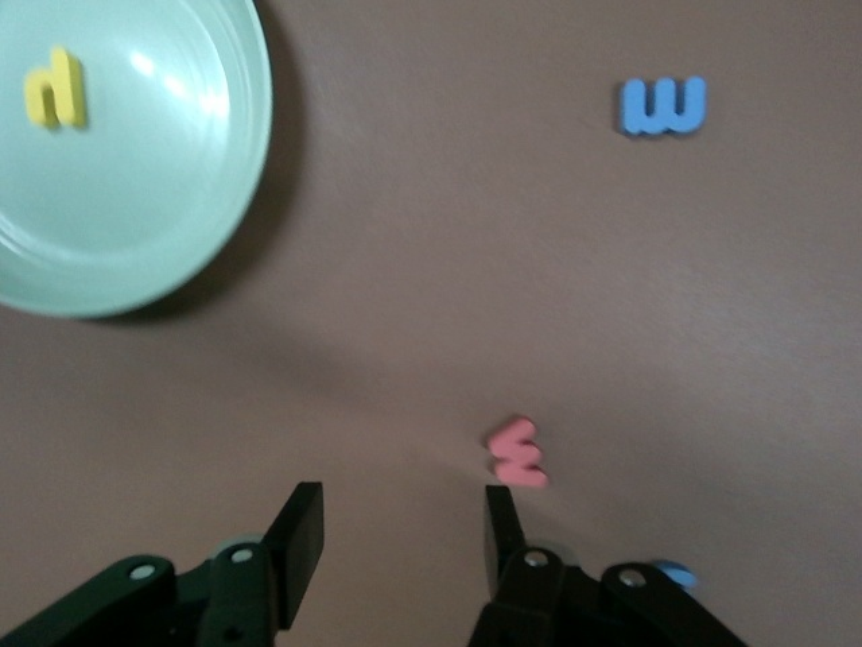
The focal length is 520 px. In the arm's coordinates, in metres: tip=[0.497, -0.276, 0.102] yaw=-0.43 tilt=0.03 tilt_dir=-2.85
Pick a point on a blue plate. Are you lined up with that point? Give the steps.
Blue plate: at (117, 205)
Going straight down, the gripper lands at: (420, 426)
Offset right in the picture: about -0.147 m
Offset up in the picture: about 0.116 m
Picture right, in the arm's axes = (cos(yaw), sin(yaw)) = (cos(-0.43), sin(-0.43)) = (0.909, -0.417)
Picture up, in the arm's axes = (-sin(yaw), cos(yaw)) = (0.417, 0.909)
Move = offset right * picture right + offset up * picture up = -0.147 * (0.909, -0.417) + 0.116 * (0.417, 0.909) = (-0.085, 0.167) m
Goal = tip + move = (0.497, -0.276) + (-0.085, 0.167) = (0.412, -0.109) m
Length of the move = sqrt((-0.085)^2 + 0.167^2) = 0.187 m
Lined up (within 0.02 m)? 0.187 >= 0.02, so no
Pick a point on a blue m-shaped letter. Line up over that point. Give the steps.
Blue m-shaped letter: at (675, 113)
Going straight down, the gripper lands at: (420, 426)
Offset right in the picture: about 0.122 m
Offset up in the picture: about 0.151 m
Picture right, in the arm's axes = (cos(yaw), sin(yaw)) = (cos(-0.43), sin(-0.43)) = (0.909, -0.417)
Picture up, in the arm's axes = (-sin(yaw), cos(yaw)) = (0.417, 0.909)
Move = offset right * picture right + offset up * picture up = 0.122 * (0.909, -0.417) + 0.151 * (0.417, 0.909) = (0.174, 0.086) m
Goal = tip + move = (0.497, -0.276) + (0.174, 0.086) = (0.671, -0.190) m
Length of the move = sqrt(0.174^2 + 0.086^2) = 0.194 m
Lined up before the move (within 0.02 m)? 0.194 >= 0.02, so no
